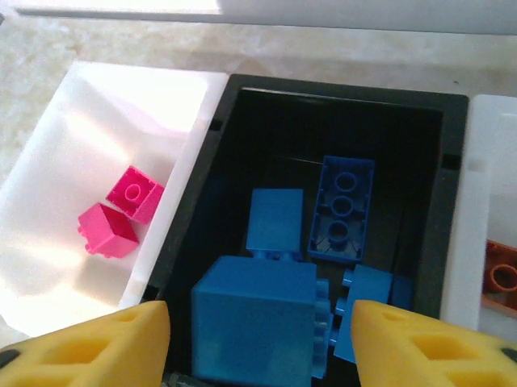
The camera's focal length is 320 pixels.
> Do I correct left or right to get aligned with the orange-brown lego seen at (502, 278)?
right
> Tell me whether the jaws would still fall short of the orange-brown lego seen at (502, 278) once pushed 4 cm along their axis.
yes
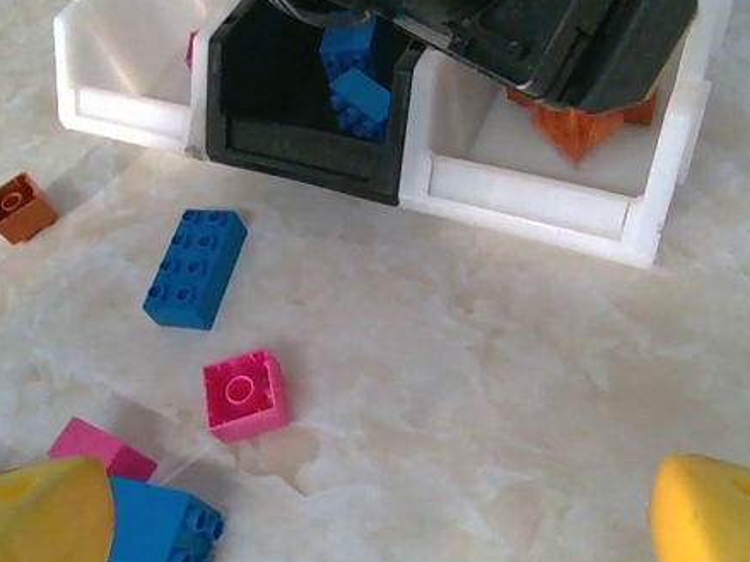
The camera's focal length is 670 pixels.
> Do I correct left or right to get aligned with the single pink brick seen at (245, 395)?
left
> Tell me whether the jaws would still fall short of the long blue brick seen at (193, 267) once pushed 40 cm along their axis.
no
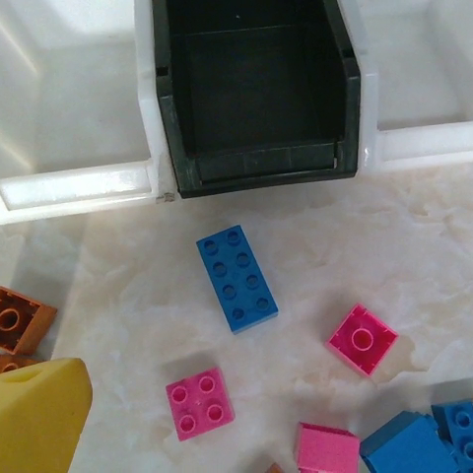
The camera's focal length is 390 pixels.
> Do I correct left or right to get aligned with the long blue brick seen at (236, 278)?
left
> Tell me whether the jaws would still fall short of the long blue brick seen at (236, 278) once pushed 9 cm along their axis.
yes
